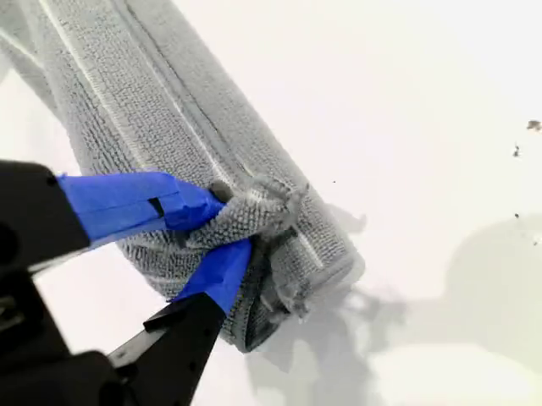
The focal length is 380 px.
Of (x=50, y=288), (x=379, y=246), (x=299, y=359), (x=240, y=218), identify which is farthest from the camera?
(x=50, y=288)

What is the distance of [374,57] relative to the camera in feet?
0.471

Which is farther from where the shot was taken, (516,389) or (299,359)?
(299,359)

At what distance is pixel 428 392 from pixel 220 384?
0.376ft

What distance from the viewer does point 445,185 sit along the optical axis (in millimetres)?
137

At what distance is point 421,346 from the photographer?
151mm

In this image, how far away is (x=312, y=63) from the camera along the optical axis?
0.514ft

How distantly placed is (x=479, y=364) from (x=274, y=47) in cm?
14.9

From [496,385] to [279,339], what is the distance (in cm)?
9.2

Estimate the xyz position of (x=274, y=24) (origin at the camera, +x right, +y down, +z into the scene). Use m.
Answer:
(0.000, -0.076, 0.163)

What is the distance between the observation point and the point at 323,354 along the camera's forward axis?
6.95 inches

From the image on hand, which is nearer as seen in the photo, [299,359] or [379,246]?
[379,246]

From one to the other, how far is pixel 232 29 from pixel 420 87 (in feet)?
0.292

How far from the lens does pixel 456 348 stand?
0.144 metres

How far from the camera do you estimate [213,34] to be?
0.592ft

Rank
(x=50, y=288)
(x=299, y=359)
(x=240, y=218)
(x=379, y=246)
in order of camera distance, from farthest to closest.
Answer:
(x=50, y=288)
(x=299, y=359)
(x=379, y=246)
(x=240, y=218)

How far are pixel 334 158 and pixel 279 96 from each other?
37mm

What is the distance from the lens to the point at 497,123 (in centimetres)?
12.6

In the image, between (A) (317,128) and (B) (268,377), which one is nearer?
(A) (317,128)

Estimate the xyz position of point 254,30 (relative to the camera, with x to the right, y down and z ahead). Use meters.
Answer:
(-0.009, -0.076, 0.169)

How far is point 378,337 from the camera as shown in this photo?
0.160m

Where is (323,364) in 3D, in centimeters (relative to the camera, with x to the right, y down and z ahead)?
(2.3, 7.5, 17.8)

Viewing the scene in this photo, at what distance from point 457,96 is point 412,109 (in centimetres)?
1.5
